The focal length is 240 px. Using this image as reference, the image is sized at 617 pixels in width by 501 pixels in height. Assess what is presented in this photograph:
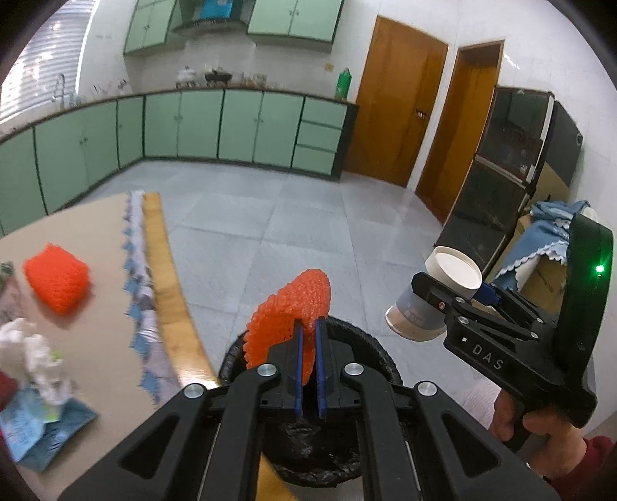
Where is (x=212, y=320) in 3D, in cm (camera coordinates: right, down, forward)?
(-33.5, 20.1, 75.5)

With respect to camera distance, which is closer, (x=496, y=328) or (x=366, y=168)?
(x=496, y=328)

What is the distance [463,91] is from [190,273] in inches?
116.74

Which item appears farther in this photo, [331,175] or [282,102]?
[331,175]

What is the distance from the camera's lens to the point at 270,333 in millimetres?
125

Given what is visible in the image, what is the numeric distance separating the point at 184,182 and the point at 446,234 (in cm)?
190.0

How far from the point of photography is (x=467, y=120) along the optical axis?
1.692 meters

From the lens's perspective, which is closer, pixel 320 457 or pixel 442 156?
pixel 320 457

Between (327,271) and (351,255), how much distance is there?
21.2 centimetres

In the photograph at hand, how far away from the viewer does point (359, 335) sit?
46.4 centimetres

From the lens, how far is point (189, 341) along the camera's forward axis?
0.186 metres

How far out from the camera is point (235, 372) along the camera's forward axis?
14.86 inches

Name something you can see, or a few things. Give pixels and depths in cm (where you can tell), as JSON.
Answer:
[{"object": "table", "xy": [77, 231]}, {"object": "dark glass cabinet", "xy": [513, 181]}, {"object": "blue wrapper", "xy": [42, 432]}, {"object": "orange foam net sleeve", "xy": [287, 314]}, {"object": "black-lined trash bin", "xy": [309, 436], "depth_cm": 45.5}]

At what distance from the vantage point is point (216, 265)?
96.8 cm

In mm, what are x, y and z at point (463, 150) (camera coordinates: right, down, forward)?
(1582, -1148, 1824)

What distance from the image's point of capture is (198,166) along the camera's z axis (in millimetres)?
1886

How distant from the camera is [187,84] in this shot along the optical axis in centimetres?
162.7

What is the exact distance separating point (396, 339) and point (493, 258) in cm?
61.3
